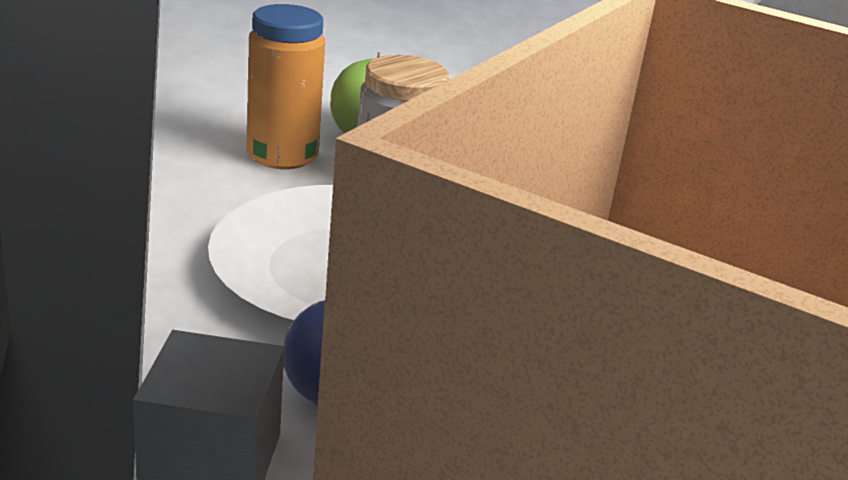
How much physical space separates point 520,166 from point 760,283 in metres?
0.255

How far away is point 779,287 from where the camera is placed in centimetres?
39.7

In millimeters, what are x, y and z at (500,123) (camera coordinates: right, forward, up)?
(42, 588, 65)

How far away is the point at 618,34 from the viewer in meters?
0.707

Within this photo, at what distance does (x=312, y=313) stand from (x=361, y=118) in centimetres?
28.6

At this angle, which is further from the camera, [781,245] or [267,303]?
[781,245]

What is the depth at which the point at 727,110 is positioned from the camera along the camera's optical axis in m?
0.752

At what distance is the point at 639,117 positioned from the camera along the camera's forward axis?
79.0cm

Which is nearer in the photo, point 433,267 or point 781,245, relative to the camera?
point 433,267

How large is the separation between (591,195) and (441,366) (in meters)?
0.325

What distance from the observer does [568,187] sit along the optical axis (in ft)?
2.386

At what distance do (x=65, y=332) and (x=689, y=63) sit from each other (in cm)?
145.3

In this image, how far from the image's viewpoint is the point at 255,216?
81.7cm

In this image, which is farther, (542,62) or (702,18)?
(702,18)

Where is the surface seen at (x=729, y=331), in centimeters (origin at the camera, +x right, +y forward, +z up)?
(11.6, 40.3, -3.5)

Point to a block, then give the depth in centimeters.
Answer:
[209,409], 54.1 centimeters

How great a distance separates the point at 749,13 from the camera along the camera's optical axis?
719 millimetres

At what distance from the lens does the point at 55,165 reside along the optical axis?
8.049 ft
